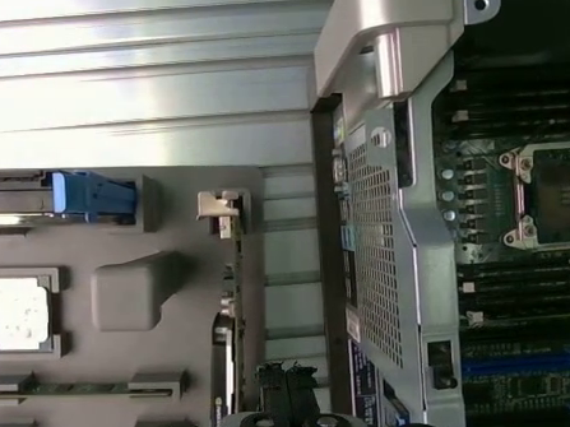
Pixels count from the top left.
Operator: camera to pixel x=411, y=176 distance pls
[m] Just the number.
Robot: 0.222
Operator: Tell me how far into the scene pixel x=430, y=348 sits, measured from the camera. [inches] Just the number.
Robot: 8.0
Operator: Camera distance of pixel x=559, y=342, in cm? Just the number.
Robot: 36.1
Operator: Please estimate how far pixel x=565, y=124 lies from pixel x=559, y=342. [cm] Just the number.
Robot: 15.4
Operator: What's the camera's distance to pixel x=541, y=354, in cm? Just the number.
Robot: 36.1
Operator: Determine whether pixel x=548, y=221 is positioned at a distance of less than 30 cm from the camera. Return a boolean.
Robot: False
